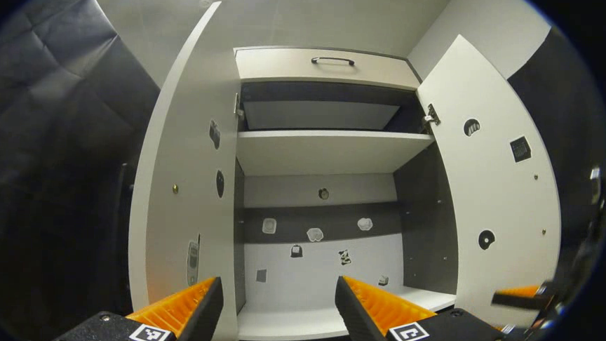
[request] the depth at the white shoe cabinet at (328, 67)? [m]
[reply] Depth: 0.523 m.
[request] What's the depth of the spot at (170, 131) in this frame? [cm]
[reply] It's about 14.7 cm away.
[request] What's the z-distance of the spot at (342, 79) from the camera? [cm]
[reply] About 51.0 cm from the camera.
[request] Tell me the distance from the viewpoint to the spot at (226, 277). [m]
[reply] Somewhere near 0.263 m.
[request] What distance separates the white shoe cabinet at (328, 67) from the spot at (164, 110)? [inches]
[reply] Best guess: 19.2 in.
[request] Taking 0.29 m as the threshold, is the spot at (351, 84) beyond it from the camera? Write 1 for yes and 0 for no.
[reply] 1
